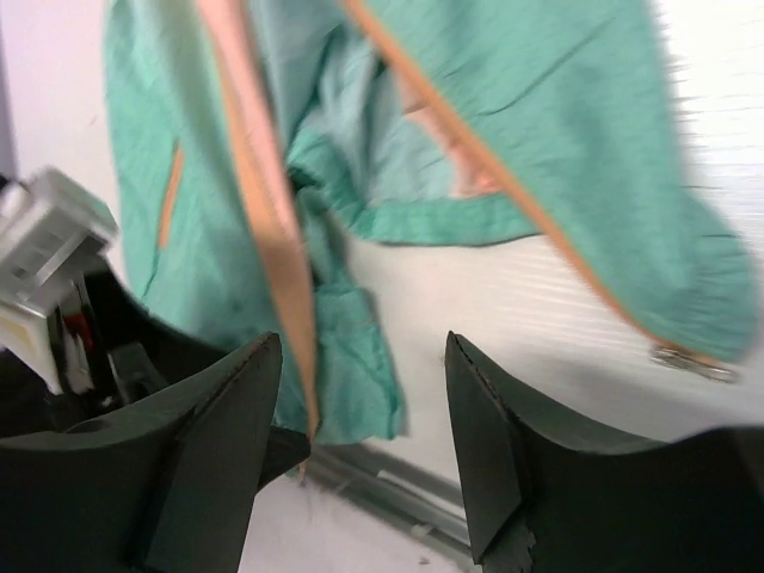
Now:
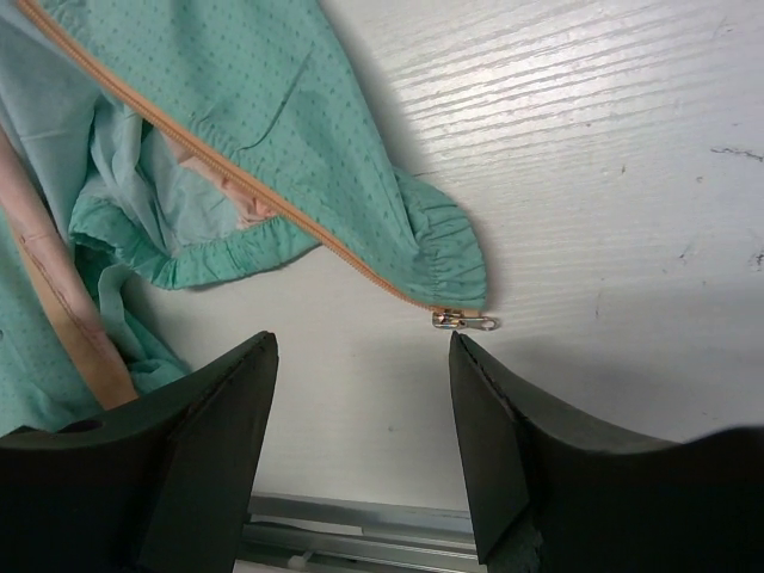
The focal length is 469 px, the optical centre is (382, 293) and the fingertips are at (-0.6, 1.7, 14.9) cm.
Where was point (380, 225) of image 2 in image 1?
[643, 242]
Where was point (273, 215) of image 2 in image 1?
[495, 191]
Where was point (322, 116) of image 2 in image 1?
[600, 99]
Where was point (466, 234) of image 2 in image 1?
[745, 276]
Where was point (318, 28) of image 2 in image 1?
out of view
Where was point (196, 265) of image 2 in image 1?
[395, 222]
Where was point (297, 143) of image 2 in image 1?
[551, 121]
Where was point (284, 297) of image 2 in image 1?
[480, 278]
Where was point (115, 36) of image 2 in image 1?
out of view
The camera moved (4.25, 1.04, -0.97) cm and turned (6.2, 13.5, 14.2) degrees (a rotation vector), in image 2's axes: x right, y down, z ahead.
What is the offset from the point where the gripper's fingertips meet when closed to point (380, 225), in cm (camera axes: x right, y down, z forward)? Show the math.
Same point in image 1: (643, 242)
Lens distortion: small
Corrected for the turn = (643, 242) rotated by (-6.2, -13.5, -14.2) degrees = (500, 252)
Shift in x = 500 - 380 = 120 px
Pixels from centre = 500 - 382 = 118 px
Depth = (focal length · move right - pixels from centre · move ahead) / shift = (469 · 4.25 - 118 · (-0.97)) / 120 = (1993.25 - (-114.46)) / 120 = 2107.71 / 120 = 17.6 cm
Right of the camera = (x - centre x) · depth / focal length = (380 - 382) · 17.6 / 469 = -0.1 cm
Down from the camera = (y - centre y) · depth / focal length = (225 - 293) · 17.6 / 469 = -2.6 cm
From the fingertips = (right, down, depth) - fingertips = (-0.1, -2.6, 17.6) - (-0.6, 1.7, 14.9) = (0.5, -4.3, 2.7) cm
Between the fingers? no
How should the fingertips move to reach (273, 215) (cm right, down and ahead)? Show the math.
Same point in image 1: (495, 191)
Lens distortion: small
Corrected for the turn = (495, 191) rotated by (-6.2, -13.5, -14.2) degrees = (361, 234)
Shift in x = 361 - 273 = 88 px
Pixels from centre = 361 - 382 = -21 px
Depth = (focal length · move right - pixels from centre · move ahead) / shift = (469 · 4.25 - (-21) · (-0.97)) / 88 = (1993.25 - 20.37) / 88 = 1972.88 / 88 = 22.4 cm
Right of the camera = (x - centre x) · depth / focal length = (273 - 382) · 22.4 / 469 = -5.2 cm
Down from the camera = (y - centre y) · depth / focal length = (215 - 293) · 22.4 / 469 = -3.7 cm
From the fingertips = (right, down, depth) - fingertips = (-5.2, -3.7, 22.4) - (-0.6, 1.7, 14.9) = (-4.6, -5.4, 7.5) cm
Between the fingers? no
